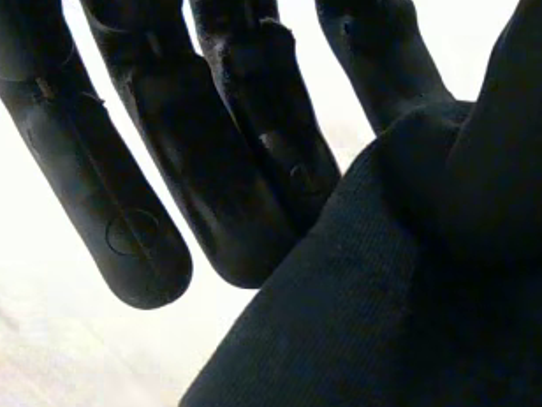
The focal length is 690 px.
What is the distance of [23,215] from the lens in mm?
643

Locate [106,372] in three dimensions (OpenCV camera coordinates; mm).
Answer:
(-134, 138, 564)

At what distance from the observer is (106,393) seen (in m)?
0.556

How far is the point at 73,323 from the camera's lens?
1.931 ft

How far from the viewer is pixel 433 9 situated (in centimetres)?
72.5

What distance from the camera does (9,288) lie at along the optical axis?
23.99 inches

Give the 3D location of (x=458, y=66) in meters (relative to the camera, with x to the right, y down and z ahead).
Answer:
(0.184, -0.134, 0.686)

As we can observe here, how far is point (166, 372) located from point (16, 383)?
0.123 m

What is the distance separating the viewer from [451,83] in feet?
2.217

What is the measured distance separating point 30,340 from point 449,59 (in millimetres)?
468

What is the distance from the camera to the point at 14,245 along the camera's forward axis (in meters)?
0.629

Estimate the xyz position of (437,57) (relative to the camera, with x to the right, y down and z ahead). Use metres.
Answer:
(0.165, -0.143, 0.692)

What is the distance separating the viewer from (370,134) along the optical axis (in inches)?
25.91

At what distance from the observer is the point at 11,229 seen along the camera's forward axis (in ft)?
2.091
